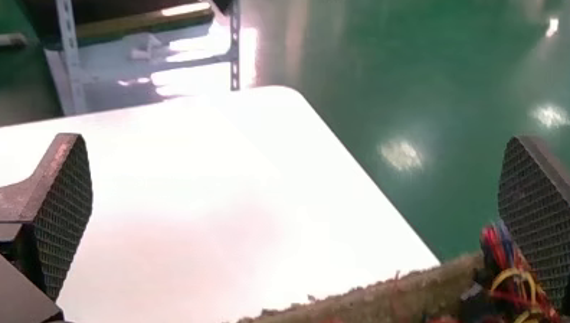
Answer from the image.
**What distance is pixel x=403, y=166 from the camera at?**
6.8 ft.

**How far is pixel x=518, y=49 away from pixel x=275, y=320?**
8.7 ft.

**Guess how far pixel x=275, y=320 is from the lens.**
1.3 ft.

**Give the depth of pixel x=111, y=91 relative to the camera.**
6.0 ft.

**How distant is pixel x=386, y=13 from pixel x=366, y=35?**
0.9 ft.

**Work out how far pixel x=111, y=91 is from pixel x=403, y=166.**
3.2 ft.

